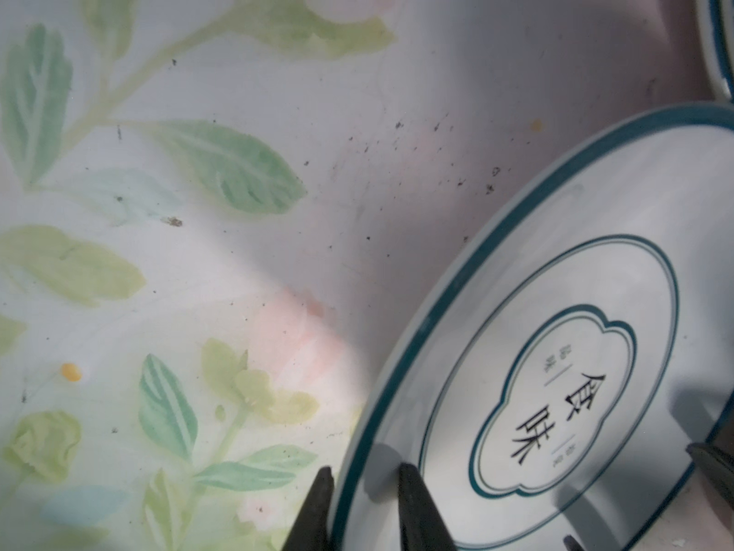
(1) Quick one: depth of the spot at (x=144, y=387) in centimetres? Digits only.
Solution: 13.0
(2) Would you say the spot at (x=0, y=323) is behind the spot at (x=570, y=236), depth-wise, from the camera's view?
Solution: Yep.
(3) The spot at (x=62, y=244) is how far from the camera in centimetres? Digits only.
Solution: 11.8
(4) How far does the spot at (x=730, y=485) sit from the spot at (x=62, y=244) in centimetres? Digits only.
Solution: 26.1
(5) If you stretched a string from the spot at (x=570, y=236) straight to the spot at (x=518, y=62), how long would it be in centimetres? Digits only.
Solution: 6.6
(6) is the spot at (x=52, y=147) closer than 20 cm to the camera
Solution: Yep.
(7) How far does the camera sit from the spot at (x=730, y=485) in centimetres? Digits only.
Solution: 10.7
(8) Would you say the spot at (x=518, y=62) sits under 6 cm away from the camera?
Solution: Nope.
